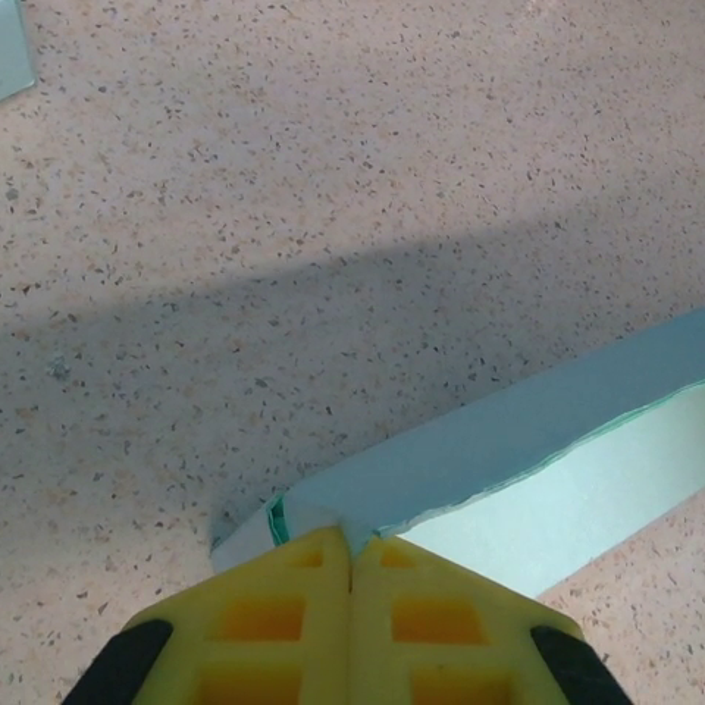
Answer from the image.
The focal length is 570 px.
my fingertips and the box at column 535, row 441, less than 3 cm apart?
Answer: Nope.
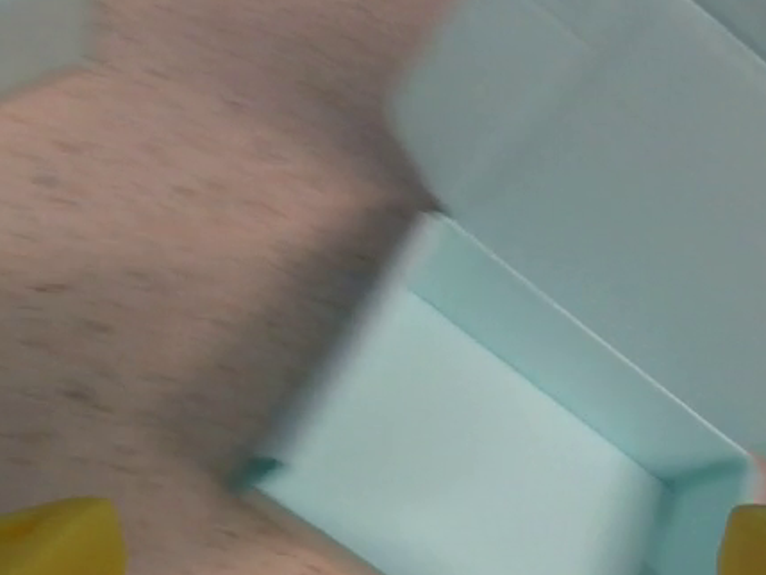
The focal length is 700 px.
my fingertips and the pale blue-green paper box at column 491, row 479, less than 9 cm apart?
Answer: Nope.
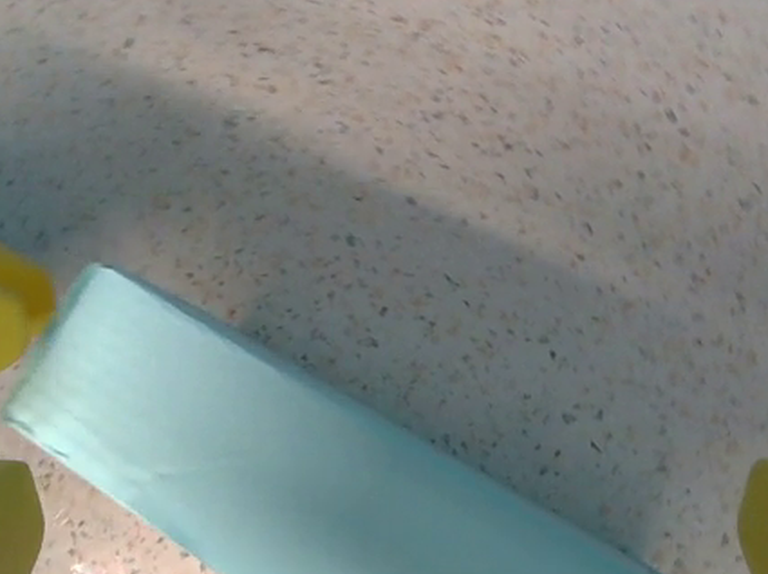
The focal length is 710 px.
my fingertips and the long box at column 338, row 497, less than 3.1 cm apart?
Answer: Nope.
